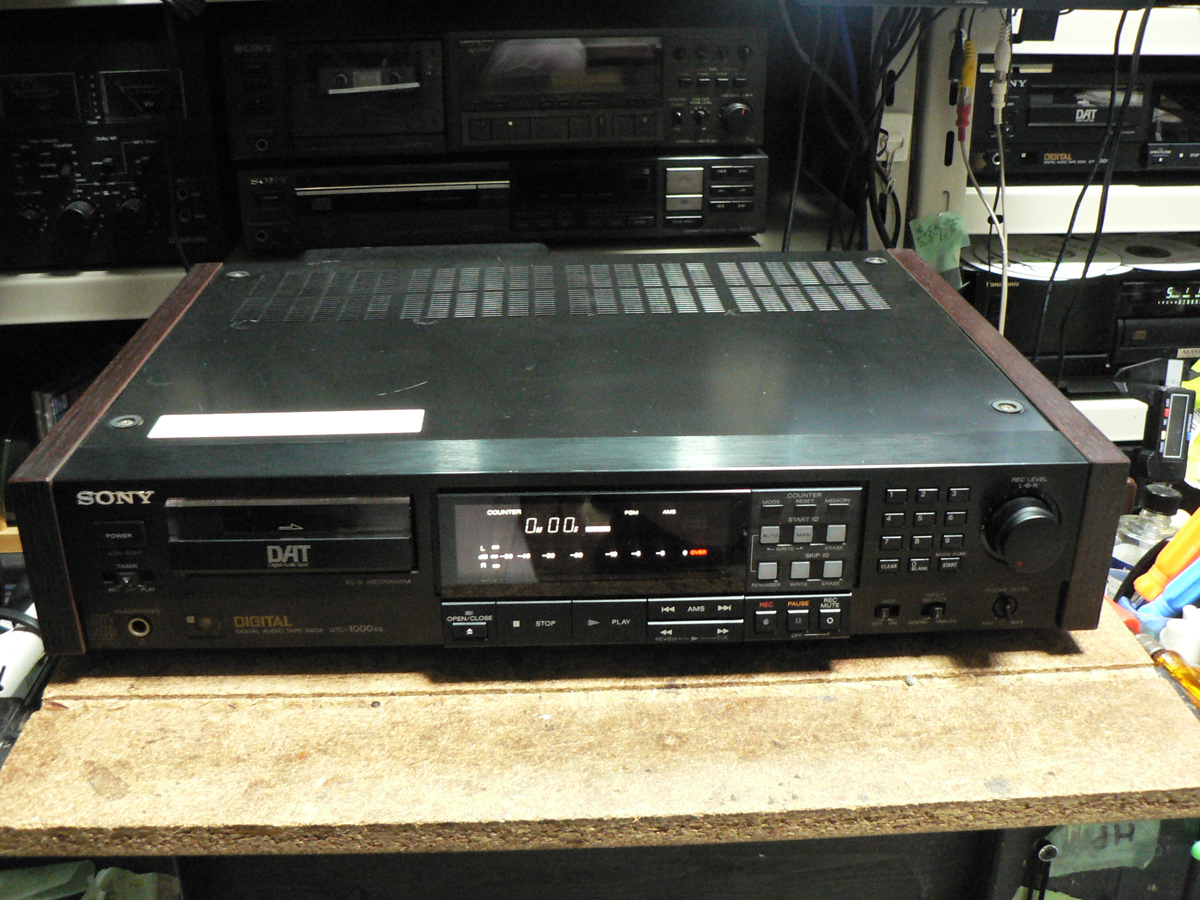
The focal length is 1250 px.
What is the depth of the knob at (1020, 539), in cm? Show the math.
Edges: (986, 536), (1063, 537)
Physical size ≈ 3.4 cm
Size in the image = sqrt((1063 - 986)^2 + (537 - 536)^2) = 77 px
Depth = focal length * physical size / size in the image = 1250 * 3.4 / 77 = 55.2 cm
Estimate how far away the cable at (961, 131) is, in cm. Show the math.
Edges: (1004, 19), (1000, 333)
Physical size ≈ 22.5 cm
Size in the image = sqrt((1004 - 1000)^2 + (333 - 19)^2) = 314 px
Depth = focal length * physical size / size in the image = 1250 * 22.5 / 314 = 89.6 cm
